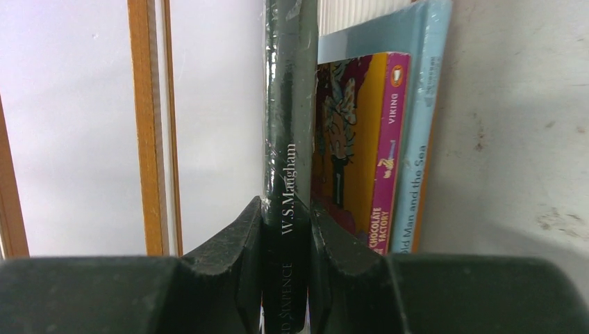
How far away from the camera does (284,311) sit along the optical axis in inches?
4.34

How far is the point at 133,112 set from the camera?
1.716ft

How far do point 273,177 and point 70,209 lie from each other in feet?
1.879

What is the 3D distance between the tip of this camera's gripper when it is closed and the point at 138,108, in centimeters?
8.7

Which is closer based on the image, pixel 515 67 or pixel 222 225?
pixel 515 67

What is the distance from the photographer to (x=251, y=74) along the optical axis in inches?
22.31

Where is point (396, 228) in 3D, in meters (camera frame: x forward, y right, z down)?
(0.151, 0.053, 0.031)

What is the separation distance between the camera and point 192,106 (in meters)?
0.549

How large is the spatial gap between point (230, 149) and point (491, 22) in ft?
1.622

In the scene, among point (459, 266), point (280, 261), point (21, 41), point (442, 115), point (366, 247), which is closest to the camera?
point (459, 266)

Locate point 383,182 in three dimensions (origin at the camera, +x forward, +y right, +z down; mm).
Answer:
(143, 43, 8)

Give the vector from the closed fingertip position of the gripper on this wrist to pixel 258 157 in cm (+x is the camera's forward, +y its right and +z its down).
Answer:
(45.1, -6.3, -3.6)

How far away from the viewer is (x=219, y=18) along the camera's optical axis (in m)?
0.534

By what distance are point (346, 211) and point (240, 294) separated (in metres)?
0.105

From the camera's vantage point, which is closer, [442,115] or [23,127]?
[442,115]

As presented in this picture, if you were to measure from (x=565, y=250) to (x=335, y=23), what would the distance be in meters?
0.223

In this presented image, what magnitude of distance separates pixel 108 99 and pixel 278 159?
1.715ft

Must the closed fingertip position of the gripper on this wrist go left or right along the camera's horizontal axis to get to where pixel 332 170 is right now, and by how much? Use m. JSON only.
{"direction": "right", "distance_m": 0.028}

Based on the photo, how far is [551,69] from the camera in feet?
0.373

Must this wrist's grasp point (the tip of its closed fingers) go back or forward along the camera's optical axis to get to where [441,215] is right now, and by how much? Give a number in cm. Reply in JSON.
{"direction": "forward", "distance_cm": 2.0}

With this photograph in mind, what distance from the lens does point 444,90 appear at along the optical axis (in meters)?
0.165

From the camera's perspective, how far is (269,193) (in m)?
0.105

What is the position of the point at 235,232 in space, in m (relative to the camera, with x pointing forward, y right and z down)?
(0.096, -0.018, 0.021)

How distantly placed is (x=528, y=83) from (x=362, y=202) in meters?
0.087

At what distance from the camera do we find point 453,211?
0.161 meters

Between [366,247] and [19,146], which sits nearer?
[366,247]

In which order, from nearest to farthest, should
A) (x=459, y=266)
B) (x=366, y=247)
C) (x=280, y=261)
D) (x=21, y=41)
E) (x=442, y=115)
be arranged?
(x=459, y=266), (x=366, y=247), (x=280, y=261), (x=442, y=115), (x=21, y=41)
